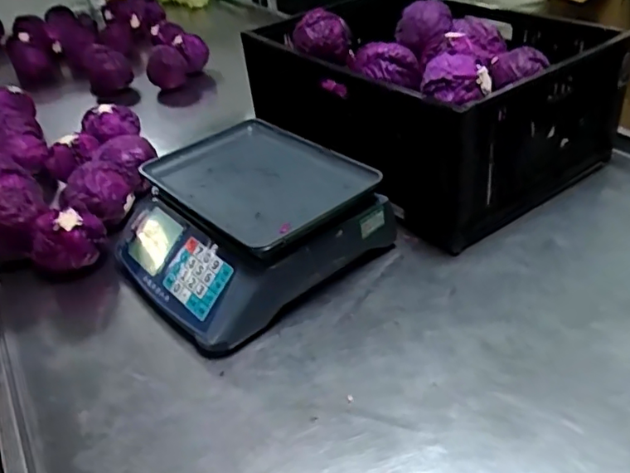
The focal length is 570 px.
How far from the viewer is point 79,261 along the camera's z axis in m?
0.883

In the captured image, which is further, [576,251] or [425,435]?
[576,251]

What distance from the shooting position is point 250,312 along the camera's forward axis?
740 mm

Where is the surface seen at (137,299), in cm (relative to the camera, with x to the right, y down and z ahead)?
(-26.0, 9.2, 83.4)

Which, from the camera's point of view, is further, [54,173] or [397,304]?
[54,173]

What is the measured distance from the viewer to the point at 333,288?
0.846m

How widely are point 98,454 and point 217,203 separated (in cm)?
36.8

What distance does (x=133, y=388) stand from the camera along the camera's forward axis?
71.9 centimetres

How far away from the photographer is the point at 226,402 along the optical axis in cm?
69.7

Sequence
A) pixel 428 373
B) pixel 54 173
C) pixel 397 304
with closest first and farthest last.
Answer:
pixel 428 373 < pixel 397 304 < pixel 54 173

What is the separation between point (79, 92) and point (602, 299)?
54.07 inches

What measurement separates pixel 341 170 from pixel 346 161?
0.031 m

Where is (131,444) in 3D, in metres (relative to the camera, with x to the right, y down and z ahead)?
(-0.212, 0.240, 0.657)

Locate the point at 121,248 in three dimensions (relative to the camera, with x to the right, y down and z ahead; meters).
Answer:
(-0.301, 0.019, 0.886)

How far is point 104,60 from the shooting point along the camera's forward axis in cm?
140.9

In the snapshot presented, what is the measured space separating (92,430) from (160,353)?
130 millimetres

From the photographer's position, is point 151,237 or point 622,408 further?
point 151,237

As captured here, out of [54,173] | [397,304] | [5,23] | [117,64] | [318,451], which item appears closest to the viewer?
[318,451]

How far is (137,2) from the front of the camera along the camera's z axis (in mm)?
1623

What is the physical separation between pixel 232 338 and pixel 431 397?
26.3 cm

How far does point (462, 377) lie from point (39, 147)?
34.56 inches

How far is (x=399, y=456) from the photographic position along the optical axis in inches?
23.73

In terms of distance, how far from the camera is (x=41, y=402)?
2.348 feet
